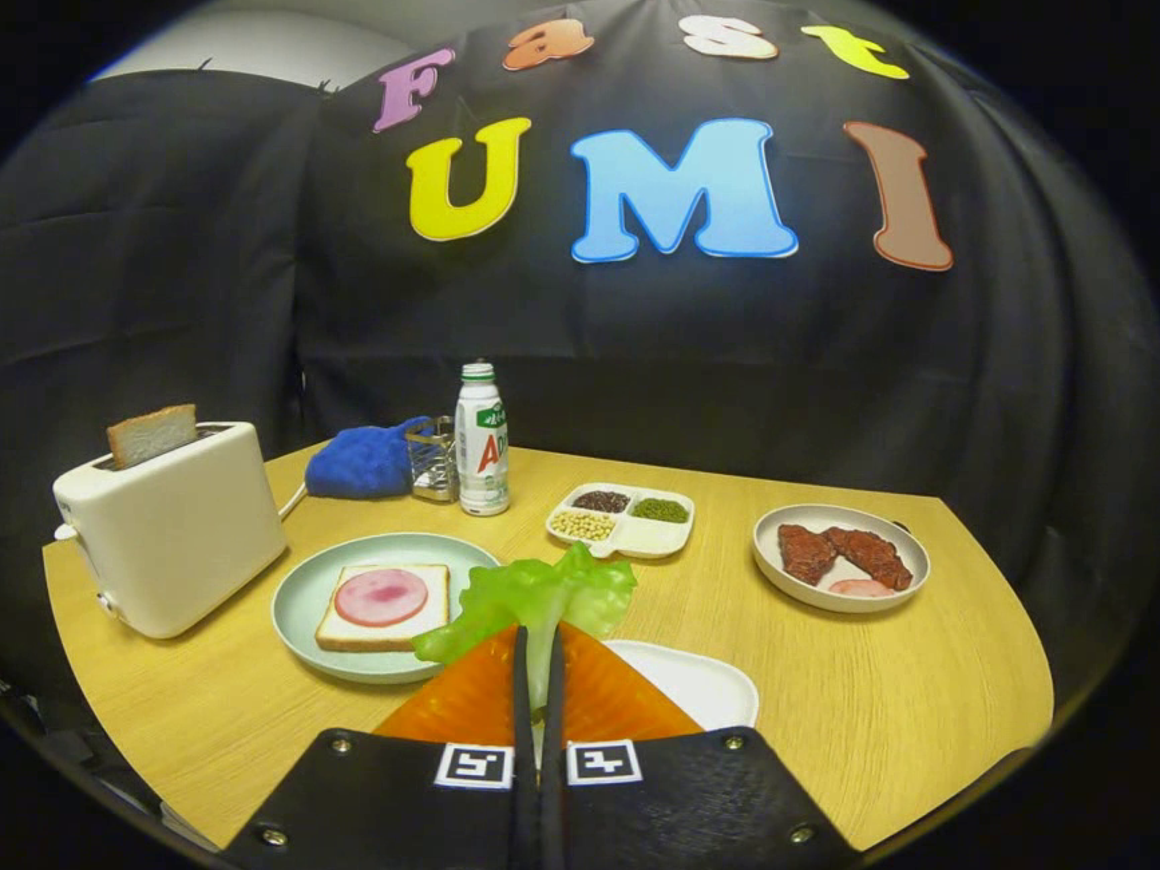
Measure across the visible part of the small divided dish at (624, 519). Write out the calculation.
True size ≈ 16.7 cm
Opposite edges: (551, 513), (690, 531)
Apparent size = √((690 - 551)² + (531 - 513)²) = 140 px
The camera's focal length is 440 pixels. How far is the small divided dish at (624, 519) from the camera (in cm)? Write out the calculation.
Depth = focal length · true size / apparent size = 440 · 16.7 / 140 = 52.5 cm
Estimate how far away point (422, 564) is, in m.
0.374
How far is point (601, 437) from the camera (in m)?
0.735
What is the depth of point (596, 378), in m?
0.704
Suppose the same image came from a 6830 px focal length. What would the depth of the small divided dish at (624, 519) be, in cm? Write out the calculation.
Depth = focal length · true size / apparent size = 6830 · 16.7 / 140 = 814.7 cm
